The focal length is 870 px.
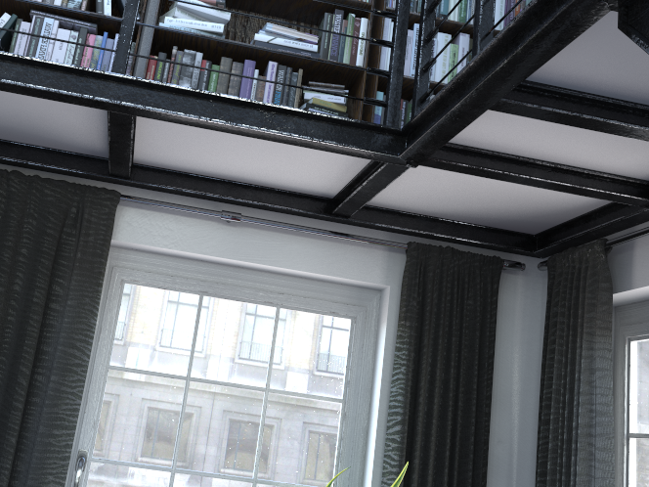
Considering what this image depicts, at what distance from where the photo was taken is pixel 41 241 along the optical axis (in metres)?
3.17

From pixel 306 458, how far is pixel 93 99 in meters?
1.75

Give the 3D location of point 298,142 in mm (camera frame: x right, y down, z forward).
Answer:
(-79, -308, 2624)

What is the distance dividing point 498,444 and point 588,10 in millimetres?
2275

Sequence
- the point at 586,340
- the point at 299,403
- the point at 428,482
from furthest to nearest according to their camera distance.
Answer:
the point at 299,403, the point at 428,482, the point at 586,340

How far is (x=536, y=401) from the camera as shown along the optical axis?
3625mm

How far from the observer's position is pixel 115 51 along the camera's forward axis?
2.52 m

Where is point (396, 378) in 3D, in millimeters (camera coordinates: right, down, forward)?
(275, 519, 3430)

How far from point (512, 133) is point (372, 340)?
4.44 ft

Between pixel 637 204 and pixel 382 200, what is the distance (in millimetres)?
975

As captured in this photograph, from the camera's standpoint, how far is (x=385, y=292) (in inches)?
143

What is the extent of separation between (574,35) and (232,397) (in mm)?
2194

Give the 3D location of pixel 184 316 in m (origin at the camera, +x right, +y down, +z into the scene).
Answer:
(-0.56, 0.29, 3.50)

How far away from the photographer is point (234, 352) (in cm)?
352

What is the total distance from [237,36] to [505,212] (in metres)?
1.33

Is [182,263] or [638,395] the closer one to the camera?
[638,395]

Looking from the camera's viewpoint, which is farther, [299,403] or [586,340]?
[299,403]

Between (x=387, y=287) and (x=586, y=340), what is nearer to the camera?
(x=586, y=340)

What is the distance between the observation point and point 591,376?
3054mm

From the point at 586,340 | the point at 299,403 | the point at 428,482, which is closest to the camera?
the point at 586,340

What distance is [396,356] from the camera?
11.3ft

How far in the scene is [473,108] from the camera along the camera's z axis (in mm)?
2201

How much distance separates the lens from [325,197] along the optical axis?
3.49 meters
